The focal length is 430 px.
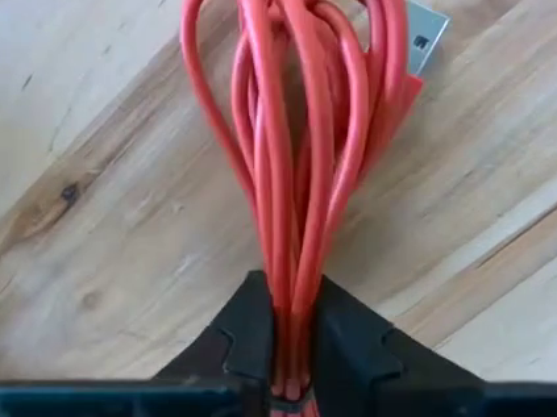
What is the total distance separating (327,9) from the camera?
75mm

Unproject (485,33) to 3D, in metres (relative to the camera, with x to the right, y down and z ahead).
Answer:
(0.038, -0.033, 0.083)

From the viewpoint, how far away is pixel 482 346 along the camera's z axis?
0.339 ft

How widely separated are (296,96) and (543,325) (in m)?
0.078

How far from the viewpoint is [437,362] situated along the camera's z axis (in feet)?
0.204

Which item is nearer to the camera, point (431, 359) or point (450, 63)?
point (431, 359)

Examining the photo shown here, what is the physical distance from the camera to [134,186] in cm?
8.9

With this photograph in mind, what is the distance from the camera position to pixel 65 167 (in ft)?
0.288

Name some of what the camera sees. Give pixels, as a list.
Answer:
- red usb cable (302, 136)

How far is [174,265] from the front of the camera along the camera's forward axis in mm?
95

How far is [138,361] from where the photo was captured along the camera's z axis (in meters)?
0.103

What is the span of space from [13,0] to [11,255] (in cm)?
5.4

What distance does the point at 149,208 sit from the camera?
0.091m

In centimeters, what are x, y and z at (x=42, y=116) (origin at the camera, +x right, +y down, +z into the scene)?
(-4.9, -1.9, 8.4)

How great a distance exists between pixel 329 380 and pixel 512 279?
5.2 cm

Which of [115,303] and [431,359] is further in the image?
[115,303]

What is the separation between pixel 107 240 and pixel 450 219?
0.075 meters
